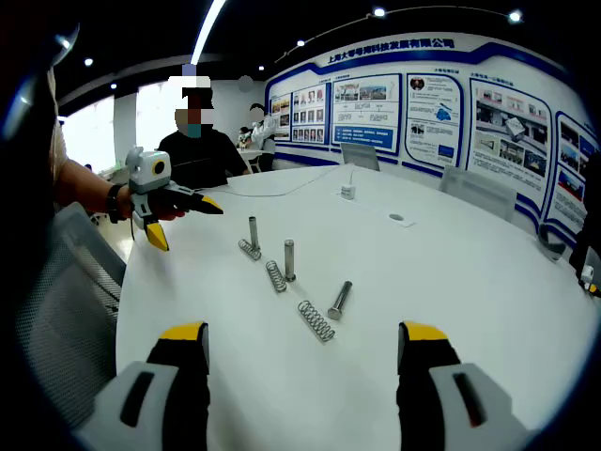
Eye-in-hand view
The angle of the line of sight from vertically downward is 64 deg.
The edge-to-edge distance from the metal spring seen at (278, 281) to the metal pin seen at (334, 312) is 62 millimeters.
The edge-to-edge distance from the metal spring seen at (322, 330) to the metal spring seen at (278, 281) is 31 millimeters.
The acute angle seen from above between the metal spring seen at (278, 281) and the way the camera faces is 24 deg.
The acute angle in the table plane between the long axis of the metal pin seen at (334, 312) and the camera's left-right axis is 64 deg.
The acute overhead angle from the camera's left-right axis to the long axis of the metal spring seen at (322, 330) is 59 deg.
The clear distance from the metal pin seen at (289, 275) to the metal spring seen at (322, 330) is 45 millimeters.
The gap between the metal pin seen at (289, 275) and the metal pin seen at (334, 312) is 63 millimeters.
